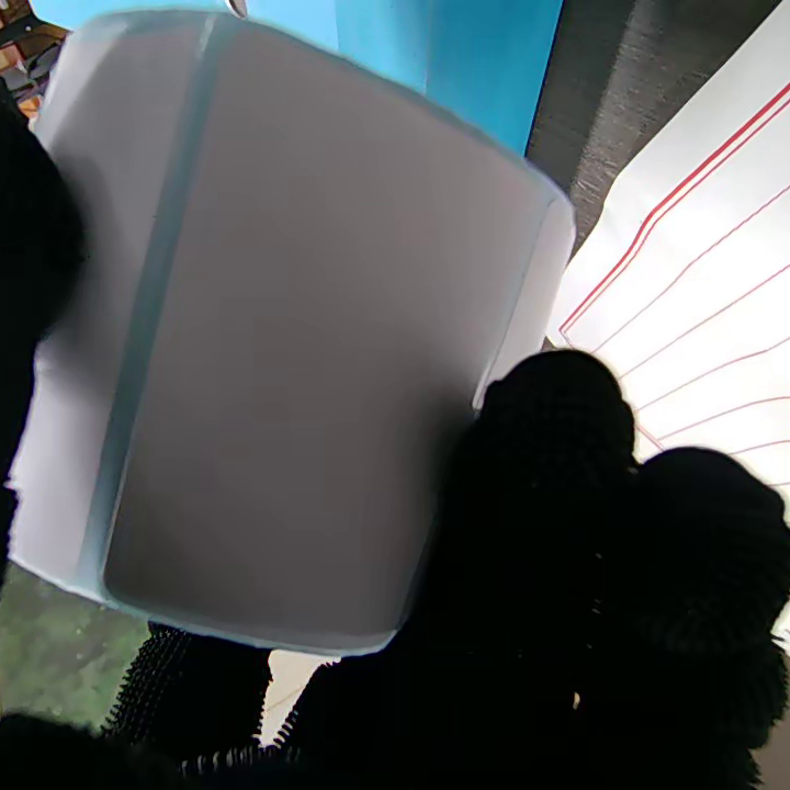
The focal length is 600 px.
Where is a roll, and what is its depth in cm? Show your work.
Location: (291, 330)
Endpoints: (153, 619), (347, 59)
Size in pixels = sqrt((347 - 153)^2 + (619 - 59)^2) = 593 px
True size: about 8.3 cm
Depth = focal length * true size / size in pixels = 600 * 8.3 / 593 = 8.4 cm
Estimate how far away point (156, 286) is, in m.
0.080
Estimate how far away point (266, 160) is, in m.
0.080
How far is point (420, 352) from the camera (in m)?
0.089
